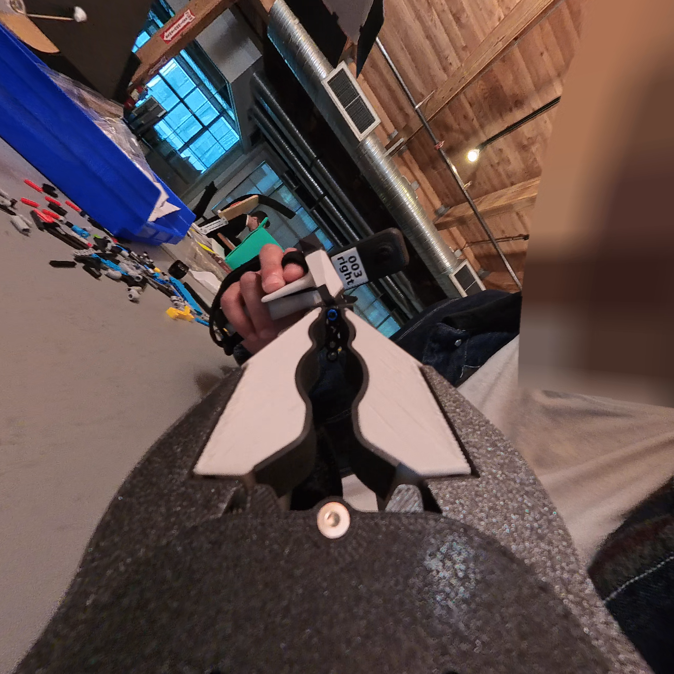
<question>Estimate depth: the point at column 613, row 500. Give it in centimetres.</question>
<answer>20.5</answer>
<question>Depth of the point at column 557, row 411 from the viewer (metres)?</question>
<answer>0.264</answer>
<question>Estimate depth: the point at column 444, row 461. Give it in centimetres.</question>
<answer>6.6</answer>
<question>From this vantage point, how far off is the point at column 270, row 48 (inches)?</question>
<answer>171.0</answer>
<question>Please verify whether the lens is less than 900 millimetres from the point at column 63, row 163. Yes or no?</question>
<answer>Yes.</answer>
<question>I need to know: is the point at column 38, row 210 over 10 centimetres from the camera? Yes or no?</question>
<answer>Yes.</answer>
